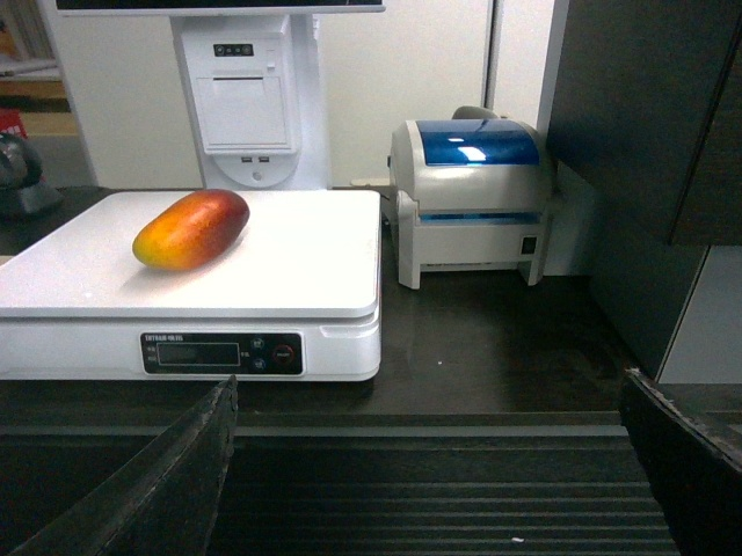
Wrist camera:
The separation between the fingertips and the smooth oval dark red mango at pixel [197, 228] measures 35.0 cm.
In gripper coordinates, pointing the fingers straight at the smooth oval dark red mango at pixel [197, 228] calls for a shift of 16.9 cm to the left and 8.8 cm down.
